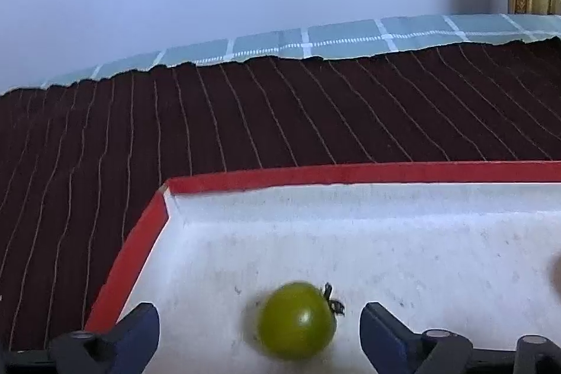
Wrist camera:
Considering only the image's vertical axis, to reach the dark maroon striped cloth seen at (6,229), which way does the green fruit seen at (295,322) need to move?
Up.
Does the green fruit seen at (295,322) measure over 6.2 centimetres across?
No.
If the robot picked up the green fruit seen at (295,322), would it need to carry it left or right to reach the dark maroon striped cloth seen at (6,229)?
Left.
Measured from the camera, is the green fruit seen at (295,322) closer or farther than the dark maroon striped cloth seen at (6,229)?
Closer.
